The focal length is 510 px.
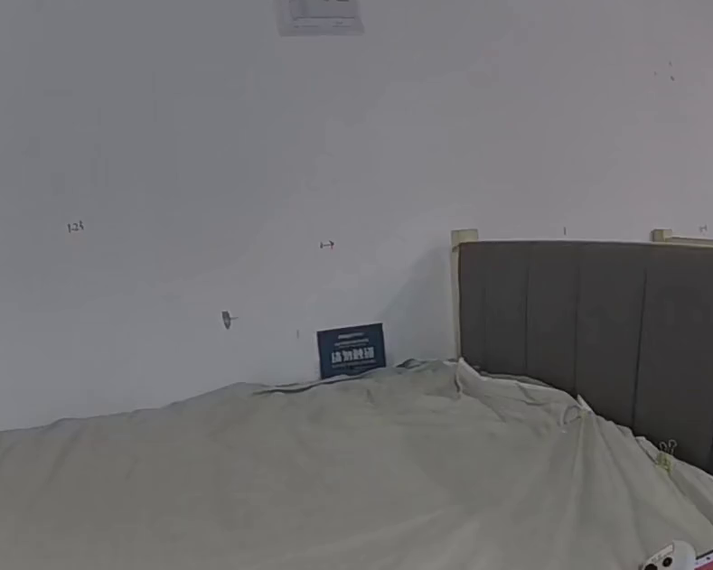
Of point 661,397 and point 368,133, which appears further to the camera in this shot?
point 368,133

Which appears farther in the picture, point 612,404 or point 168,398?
point 168,398

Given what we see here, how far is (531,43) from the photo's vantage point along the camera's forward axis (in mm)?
1444

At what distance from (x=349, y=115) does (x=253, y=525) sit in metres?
1.034

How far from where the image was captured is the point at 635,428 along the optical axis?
2.233ft

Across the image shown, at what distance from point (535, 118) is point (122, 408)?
140.2 centimetres

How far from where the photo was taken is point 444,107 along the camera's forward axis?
1.366 meters

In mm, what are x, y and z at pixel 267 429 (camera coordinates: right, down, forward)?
(-158, 260, 891)

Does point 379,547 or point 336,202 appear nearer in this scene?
point 379,547

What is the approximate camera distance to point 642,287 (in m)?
0.682

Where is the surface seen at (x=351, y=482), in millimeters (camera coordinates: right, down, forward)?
(-2, 262, 651)

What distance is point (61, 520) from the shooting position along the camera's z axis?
21.94 inches

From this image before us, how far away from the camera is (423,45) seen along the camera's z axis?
52.87 inches

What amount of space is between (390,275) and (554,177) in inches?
23.97

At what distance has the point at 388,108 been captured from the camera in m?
1.320

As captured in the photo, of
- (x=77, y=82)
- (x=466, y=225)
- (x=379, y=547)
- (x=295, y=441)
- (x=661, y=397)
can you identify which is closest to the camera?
(x=379, y=547)

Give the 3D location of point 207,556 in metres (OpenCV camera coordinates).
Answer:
(-0.159, 0.298, 0.492)

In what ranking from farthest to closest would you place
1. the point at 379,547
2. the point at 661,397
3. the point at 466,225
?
the point at 466,225
the point at 661,397
the point at 379,547

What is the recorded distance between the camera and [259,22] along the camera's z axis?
47.76 inches

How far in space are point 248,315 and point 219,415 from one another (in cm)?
31.0

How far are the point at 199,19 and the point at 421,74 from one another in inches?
23.09

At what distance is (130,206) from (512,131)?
1.052 metres

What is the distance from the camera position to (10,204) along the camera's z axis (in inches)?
41.32
